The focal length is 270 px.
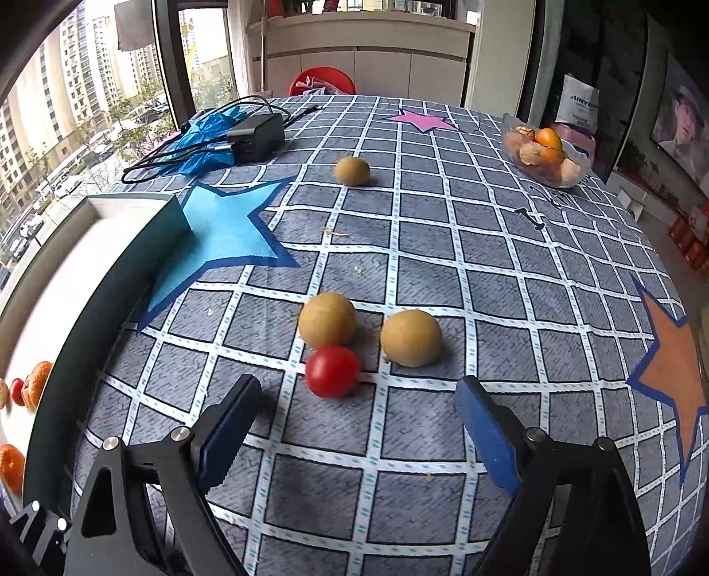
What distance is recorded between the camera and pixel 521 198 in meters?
0.213

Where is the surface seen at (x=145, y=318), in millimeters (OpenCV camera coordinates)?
(-136, 10, 137)

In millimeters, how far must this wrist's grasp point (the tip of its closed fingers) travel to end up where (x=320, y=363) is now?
30

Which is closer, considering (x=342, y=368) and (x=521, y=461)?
(x=521, y=461)

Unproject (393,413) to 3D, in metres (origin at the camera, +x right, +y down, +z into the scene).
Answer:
(0.016, 0.048, 0.111)

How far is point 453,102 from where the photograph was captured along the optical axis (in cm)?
109.8

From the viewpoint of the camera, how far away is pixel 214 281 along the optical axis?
0.501 ft

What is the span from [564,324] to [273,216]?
21.2cm

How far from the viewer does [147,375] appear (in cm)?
11.6

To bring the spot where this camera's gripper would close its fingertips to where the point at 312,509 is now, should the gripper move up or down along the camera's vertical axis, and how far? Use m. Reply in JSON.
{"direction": "down", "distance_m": 0.047}

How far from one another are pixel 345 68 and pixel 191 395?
5.028 ft

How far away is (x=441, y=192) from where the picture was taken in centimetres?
20.8

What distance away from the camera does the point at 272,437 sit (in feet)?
0.339

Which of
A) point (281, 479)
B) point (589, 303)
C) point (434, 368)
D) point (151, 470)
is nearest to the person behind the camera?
point (151, 470)

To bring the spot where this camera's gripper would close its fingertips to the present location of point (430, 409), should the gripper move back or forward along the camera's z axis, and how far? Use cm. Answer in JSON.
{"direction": "back", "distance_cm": 1.8}

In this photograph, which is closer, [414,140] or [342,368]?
[342,368]

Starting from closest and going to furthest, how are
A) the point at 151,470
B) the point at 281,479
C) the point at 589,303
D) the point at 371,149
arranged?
the point at 151,470 < the point at 281,479 < the point at 589,303 < the point at 371,149

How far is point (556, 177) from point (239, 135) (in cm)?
34.5

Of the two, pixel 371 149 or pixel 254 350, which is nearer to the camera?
pixel 254 350

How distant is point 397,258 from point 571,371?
4.94 inches

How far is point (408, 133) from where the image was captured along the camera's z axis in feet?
0.953

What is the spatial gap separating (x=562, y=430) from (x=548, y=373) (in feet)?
0.106

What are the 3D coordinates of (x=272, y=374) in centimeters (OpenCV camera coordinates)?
(-4.0, 3.3, 12.1)

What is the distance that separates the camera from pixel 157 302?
14.4 centimetres

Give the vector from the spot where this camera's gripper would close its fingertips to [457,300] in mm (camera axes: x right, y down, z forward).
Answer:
(54, -38, 15)

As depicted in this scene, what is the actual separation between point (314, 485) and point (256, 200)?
0.202m

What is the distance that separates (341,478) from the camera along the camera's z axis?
0.309ft
